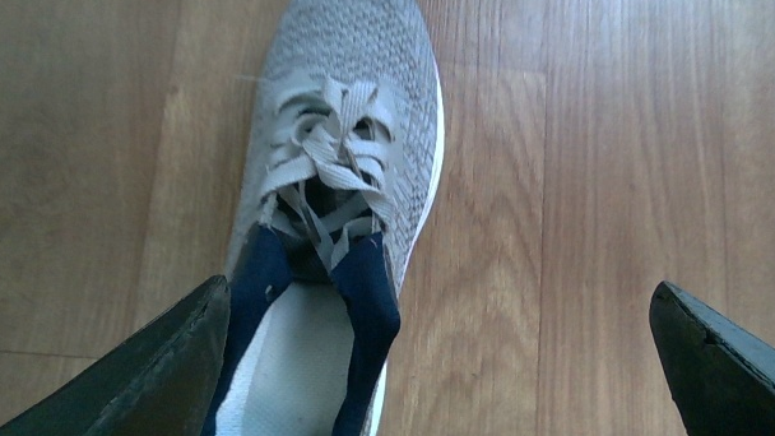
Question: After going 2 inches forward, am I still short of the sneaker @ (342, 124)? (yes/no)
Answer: yes

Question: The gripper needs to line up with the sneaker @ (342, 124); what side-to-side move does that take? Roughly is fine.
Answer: 1 inch to the left

